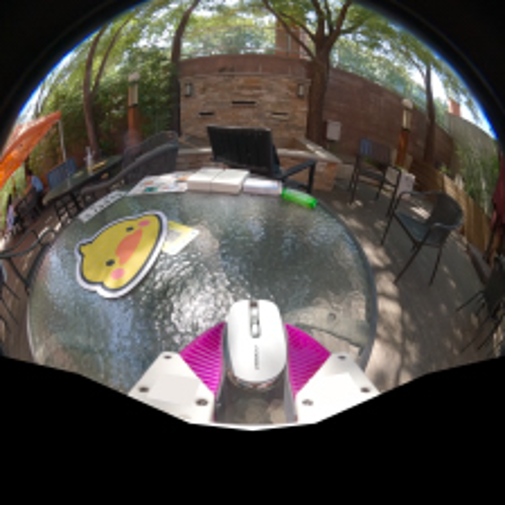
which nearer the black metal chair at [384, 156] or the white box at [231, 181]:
The white box.
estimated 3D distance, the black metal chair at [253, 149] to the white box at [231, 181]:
0.539 m.
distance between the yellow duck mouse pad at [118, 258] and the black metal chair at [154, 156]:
0.647 m.
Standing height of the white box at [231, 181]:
0.029 m.
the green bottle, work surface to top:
0.021 m.
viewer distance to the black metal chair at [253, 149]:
0.921 m.
